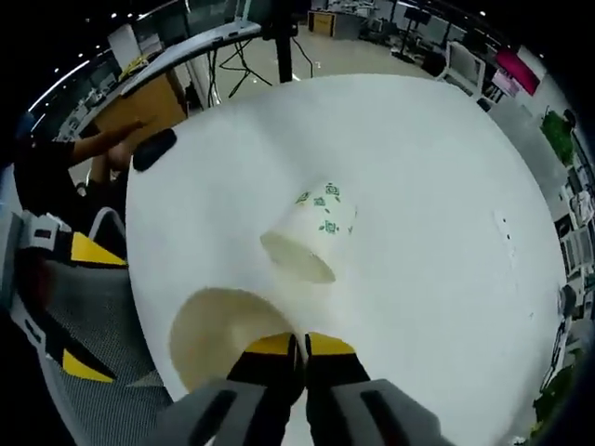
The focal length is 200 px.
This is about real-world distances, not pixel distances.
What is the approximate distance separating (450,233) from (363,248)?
0.460 ft

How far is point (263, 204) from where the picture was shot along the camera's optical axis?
0.22m

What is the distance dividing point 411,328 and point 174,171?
38.8 centimetres

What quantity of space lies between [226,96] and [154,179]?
1.78 metres

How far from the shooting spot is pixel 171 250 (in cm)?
20.7

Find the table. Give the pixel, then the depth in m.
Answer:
(447, 232), 0.212 m

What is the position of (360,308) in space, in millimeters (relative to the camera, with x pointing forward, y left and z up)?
(186, -64, -72)

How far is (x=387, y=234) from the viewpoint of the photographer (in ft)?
0.69

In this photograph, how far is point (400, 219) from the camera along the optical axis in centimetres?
21.8

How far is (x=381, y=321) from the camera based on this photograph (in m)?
0.18

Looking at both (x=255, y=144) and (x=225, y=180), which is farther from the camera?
(x=255, y=144)

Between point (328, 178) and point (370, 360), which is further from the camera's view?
point (328, 178)

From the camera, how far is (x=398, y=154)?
253 mm

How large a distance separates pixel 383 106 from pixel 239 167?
1.015 feet

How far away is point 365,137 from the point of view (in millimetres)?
263

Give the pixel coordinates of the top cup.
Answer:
[218, 345]

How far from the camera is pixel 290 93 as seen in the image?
12.15 inches

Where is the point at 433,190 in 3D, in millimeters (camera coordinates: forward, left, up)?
(233, -201, 72)

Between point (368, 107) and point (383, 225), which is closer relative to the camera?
point (383, 225)
